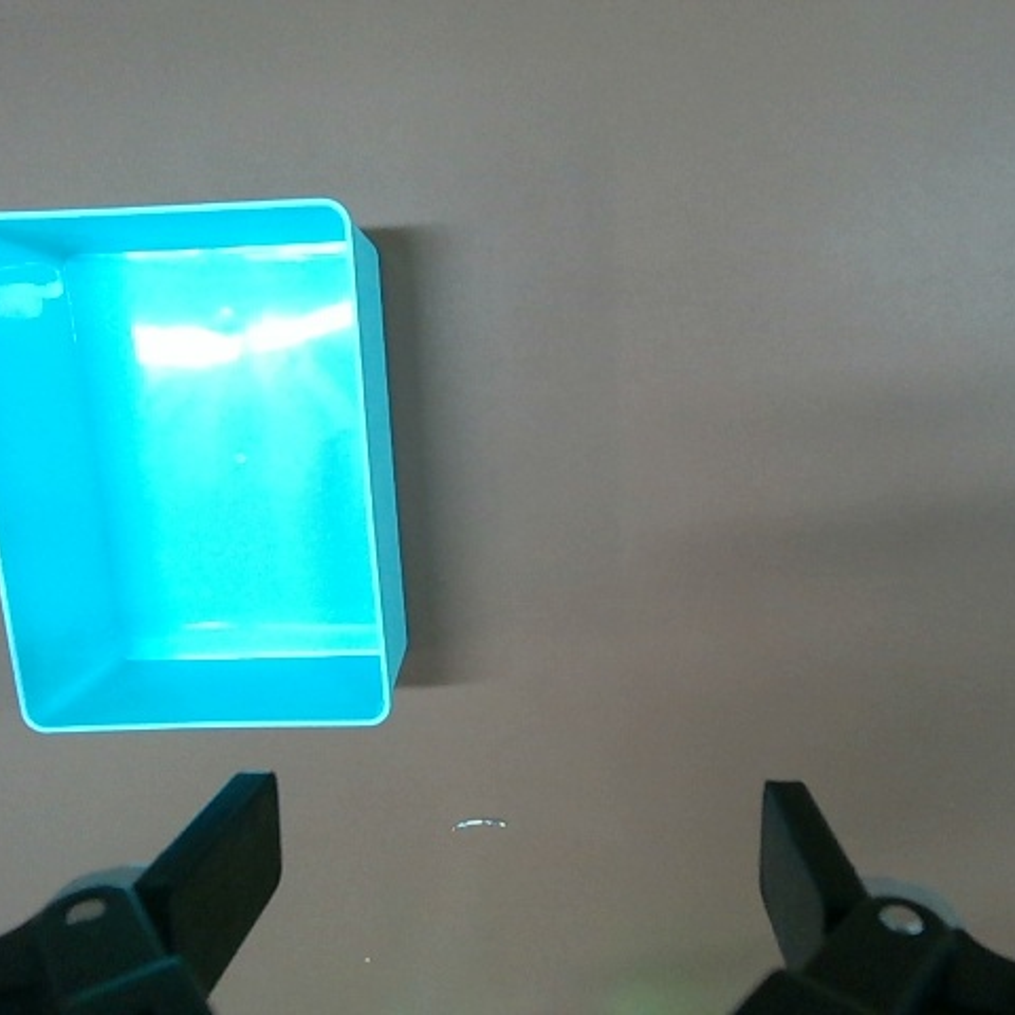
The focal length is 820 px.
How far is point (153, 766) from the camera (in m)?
0.643
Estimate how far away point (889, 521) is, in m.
0.601
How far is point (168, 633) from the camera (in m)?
0.622
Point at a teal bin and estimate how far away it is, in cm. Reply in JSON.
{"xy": [174, 375], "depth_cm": 58.4}
